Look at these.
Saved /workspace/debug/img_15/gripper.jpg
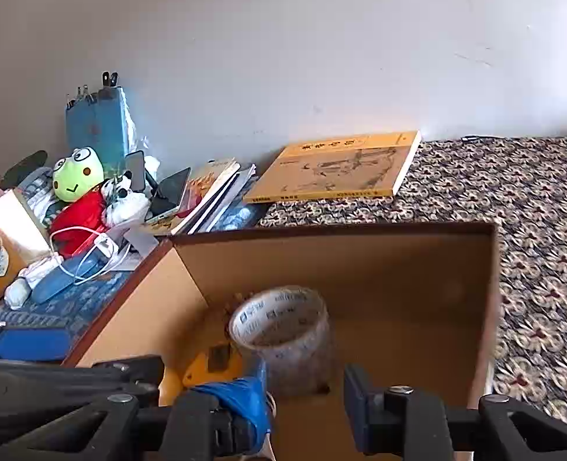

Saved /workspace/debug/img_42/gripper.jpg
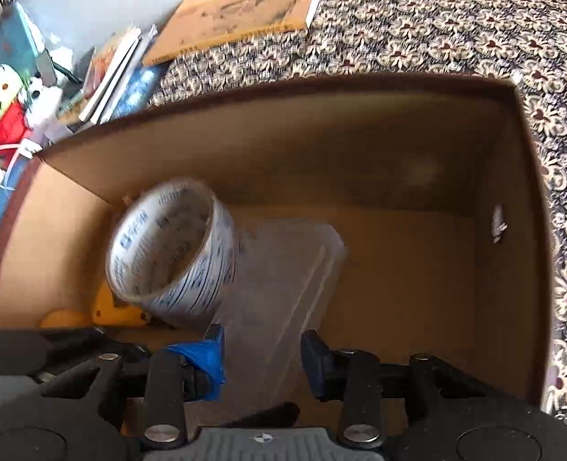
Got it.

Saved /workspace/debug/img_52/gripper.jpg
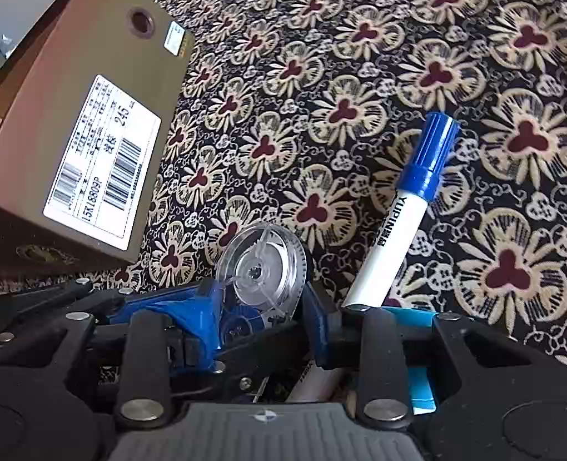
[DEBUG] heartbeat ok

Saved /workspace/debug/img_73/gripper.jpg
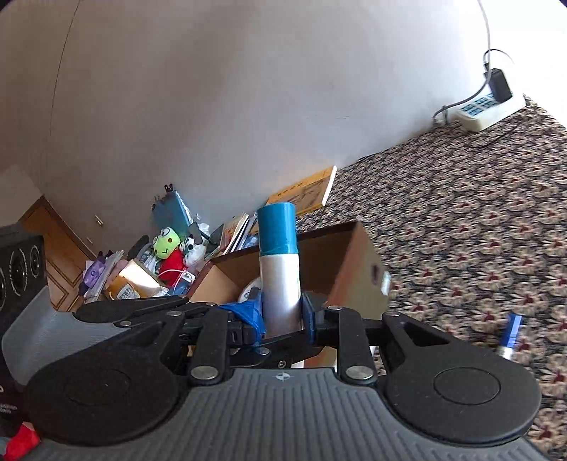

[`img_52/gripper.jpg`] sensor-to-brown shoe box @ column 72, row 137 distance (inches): 8.4
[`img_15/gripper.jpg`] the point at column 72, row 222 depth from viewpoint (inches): 30.6
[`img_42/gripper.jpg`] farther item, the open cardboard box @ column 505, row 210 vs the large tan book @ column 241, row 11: large tan book
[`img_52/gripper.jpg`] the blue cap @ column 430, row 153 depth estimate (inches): 5.7
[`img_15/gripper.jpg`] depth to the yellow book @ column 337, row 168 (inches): 25.8
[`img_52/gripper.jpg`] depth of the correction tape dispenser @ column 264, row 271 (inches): 5.8
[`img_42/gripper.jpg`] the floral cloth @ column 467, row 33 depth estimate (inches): 9.7
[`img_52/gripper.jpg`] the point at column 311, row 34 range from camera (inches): 8.8
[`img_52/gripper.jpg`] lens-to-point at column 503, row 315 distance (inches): 4.8
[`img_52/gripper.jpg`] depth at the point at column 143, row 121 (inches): 10.1
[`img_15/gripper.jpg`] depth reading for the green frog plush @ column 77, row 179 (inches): 33.7
